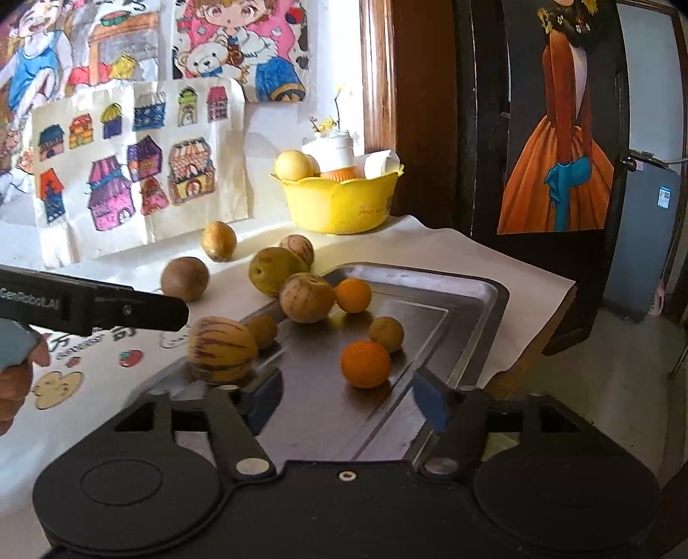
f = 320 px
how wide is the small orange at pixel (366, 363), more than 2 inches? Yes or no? No
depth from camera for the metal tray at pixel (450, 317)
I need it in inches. 11 inches
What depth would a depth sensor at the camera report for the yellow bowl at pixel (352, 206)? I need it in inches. 18 inches
